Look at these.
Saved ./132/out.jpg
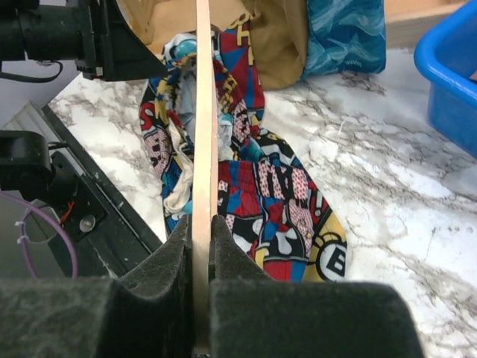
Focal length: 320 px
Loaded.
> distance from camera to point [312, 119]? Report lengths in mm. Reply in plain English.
Roughly 492 millimeters.
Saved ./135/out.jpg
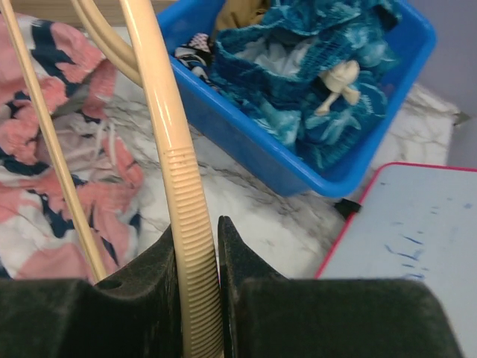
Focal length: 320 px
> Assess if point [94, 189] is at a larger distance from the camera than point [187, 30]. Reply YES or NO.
NO
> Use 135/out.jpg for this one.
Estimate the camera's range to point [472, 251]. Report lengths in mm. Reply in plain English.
It's 378 millimeters away.
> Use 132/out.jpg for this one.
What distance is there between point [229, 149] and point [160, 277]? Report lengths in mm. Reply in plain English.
Straight line: 418 millimeters.
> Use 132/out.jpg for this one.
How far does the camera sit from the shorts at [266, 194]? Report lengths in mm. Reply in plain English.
It's roughly 418 millimeters from the lens.
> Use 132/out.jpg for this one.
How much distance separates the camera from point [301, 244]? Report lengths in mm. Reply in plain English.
About 369 millimeters from the camera.
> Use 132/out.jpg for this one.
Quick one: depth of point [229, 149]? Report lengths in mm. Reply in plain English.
Roughly 490 millimeters.
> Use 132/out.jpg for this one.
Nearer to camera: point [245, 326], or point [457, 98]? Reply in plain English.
Point [245, 326] sits closer.
